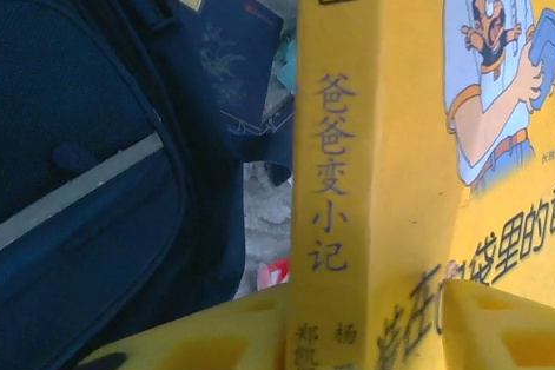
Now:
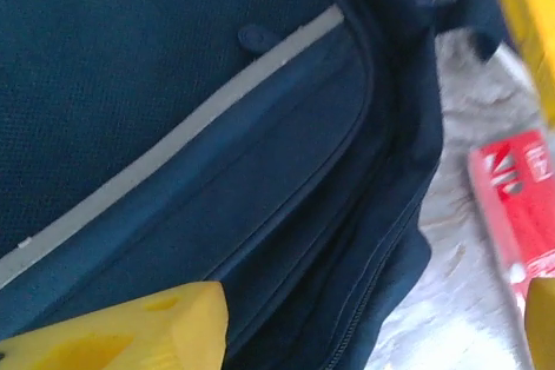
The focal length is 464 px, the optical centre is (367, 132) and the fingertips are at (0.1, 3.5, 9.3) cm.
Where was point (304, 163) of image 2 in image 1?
[111, 285]
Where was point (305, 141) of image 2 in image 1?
[115, 264]
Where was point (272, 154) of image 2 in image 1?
[78, 276]
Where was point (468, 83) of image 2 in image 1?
[262, 203]
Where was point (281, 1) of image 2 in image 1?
[101, 123]
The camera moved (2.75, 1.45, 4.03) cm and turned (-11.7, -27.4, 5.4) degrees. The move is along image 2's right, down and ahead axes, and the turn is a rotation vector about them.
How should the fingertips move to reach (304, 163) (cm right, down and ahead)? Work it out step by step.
In image 1: (111, 285)
Lens distortion: small
Corrected for the turn = (111, 285) rotated by (11.7, 27.4, -5.4) degrees = (369, 182)
Shift in x = 369 - 304 = 65 px
Pixels from centre = 369 - 367 = 2 px
Depth = (focal length * move right - pixels from centre * move ahead) / shift = (464 * 2.75 - 2 * 4.03) / 65 = (1276 - 8.06) / 65 = 1267.94 / 65 = 19.5 cm
Right of the camera = (x - centre x) * depth / focal length = (304 - 367) * 19.5 / 464 = -2.6 cm
Down from the camera = (y - centre y) * depth / focal length = (163 - 132) * 19.5 / 464 = 1.3 cm
Offset = (right, down, depth) - fingertips = (-2.6, 1.3, 19.5) - (0.1, 3.5, 9.3) = (-2.7, -2.2, 10.2) cm
If I closed now, would that point be between the fingertips? no
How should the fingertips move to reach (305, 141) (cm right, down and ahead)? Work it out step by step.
In image 1: (115, 264)
Lens distortion: small
Corrected for the turn = (115, 264) rotated by (11.7, 27.4, -5.4) degrees = (369, 165)
Shift in x = 369 - 305 = 64 px
Pixels from centre = 369 - 367 = 2 px
Depth = (focal length * move right - pixels from centre * move ahead) / shift = (464 * 2.75 - 2 * 4.03) / 64 = (1276 - 8.06) / 64 = 1267.94 / 64 = 19.8 cm
Right of the camera = (x - centre x) * depth / focal length = (305 - 367) * 19.8 / 464 = -2.6 cm
Down from the camera = (y - centre y) * depth / focal length = (141 - 132) * 19.8 / 464 = 0.4 cm
Offset = (right, down, depth) - fingertips = (-2.6, 0.4, 19.8) - (0.1, 3.5, 9.3) = (-2.7, -3.1, 10.5) cm
If I closed now, would that point be between the fingertips? no
